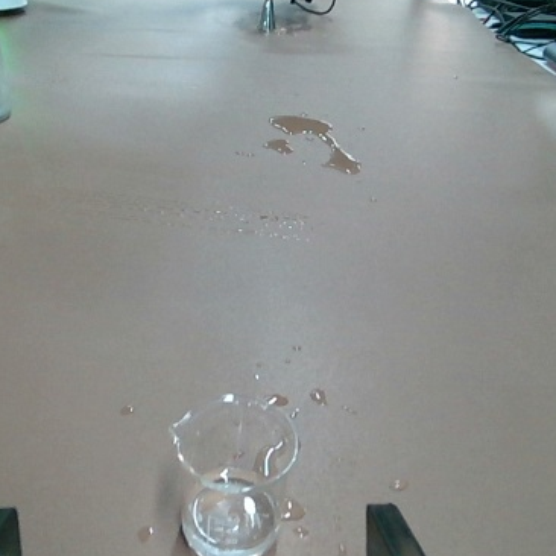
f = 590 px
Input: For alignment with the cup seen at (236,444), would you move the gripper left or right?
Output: Right
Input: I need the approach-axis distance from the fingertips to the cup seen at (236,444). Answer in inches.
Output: ~5.8 in
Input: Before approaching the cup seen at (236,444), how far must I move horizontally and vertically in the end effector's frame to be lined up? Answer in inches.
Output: 0.5 in to the right and 1.4 in down
